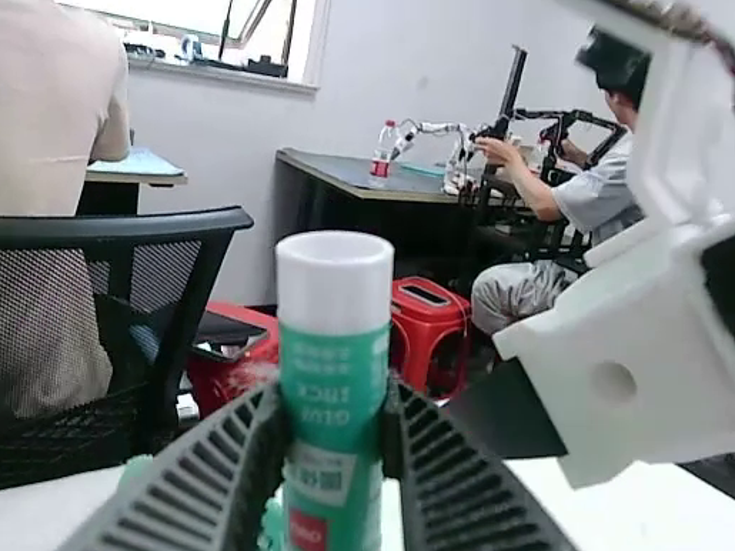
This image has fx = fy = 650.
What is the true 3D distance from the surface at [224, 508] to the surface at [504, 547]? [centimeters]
I get 4.0 centimeters.
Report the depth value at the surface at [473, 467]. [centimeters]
That's 10.6 centimeters.
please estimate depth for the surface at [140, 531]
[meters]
It's about 0.088 meters away.
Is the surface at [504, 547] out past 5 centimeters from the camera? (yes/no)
Yes
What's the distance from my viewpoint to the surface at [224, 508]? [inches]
Roughly 3.8 inches.
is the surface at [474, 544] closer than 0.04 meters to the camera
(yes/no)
No
